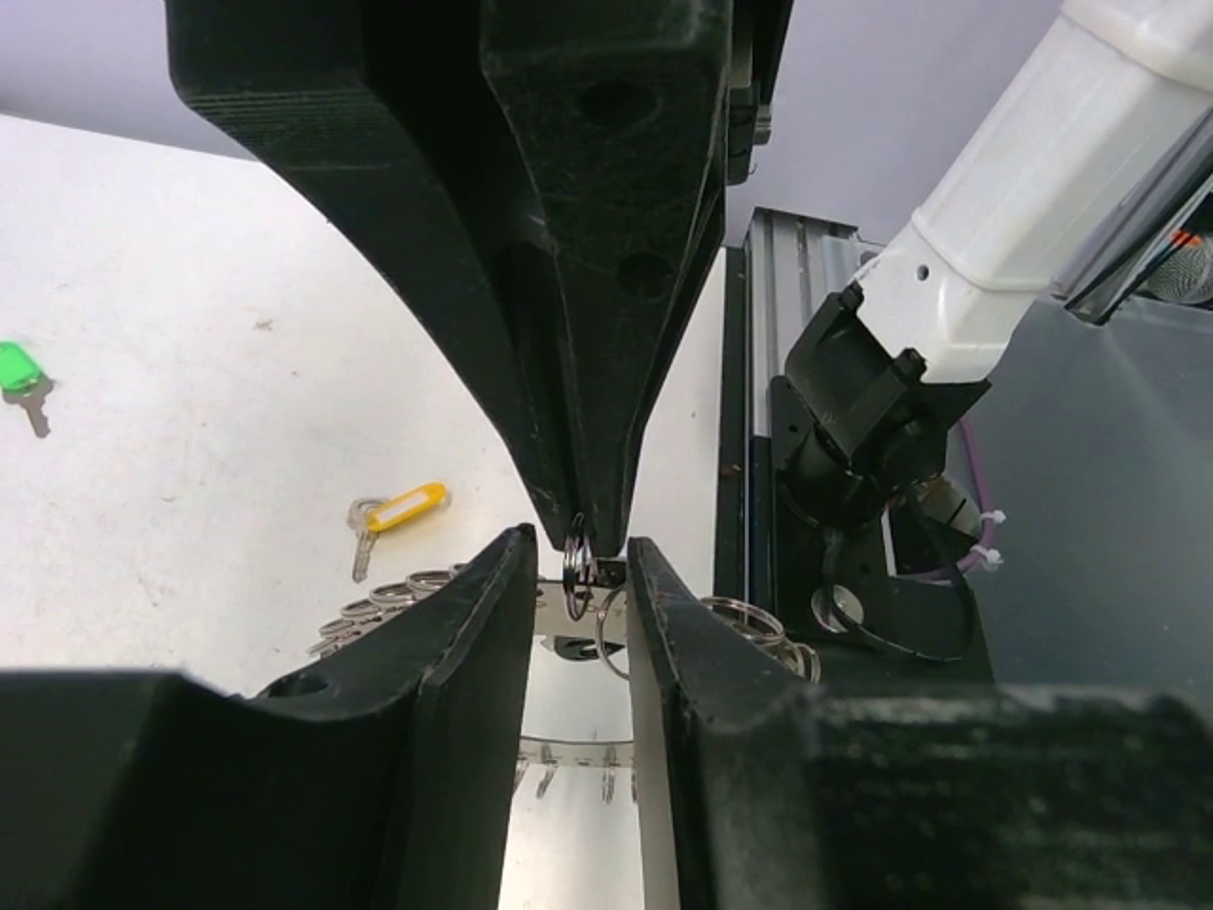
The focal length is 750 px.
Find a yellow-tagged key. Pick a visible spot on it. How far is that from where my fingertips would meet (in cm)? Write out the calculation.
Where the fingertips would meet: at (577, 549), depth ≈ 14.9 cm
Yellow-tagged key: at (427, 497), depth ≈ 42.2 cm
Forward = object depth - fingertip depth = 42.2 - 14.9 = 27.3 cm
Right of the fingertips ≈ -9.4 cm
Down from the fingertips ≈ 0.2 cm
Straight-line distance = √(forward² + right² + down²) = √(27.3² + (-9.4)² + 0.2²) = 28.9 cm
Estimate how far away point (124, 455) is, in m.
0.428
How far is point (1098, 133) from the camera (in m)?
0.261
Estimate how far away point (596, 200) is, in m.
0.089
